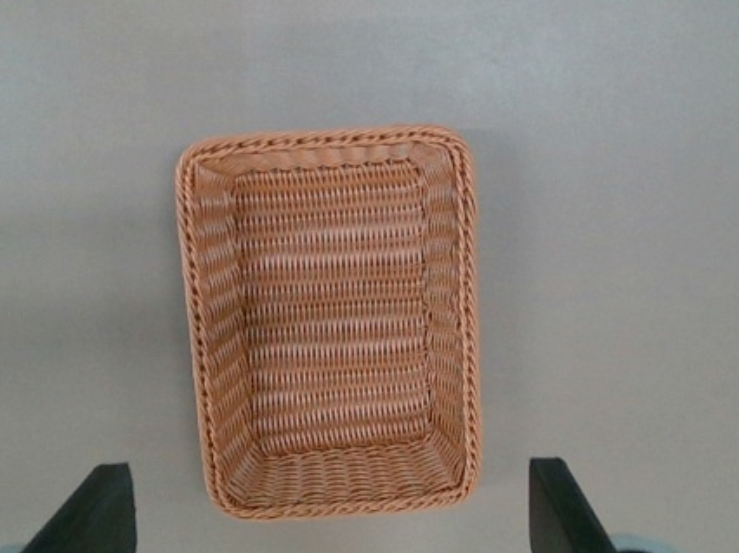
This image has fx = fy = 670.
At full length, the basket measures close to 33.8 cm.
The width across the basket works out to 24.1 cm.
The basket appears at a camera distance of 61.4 cm.
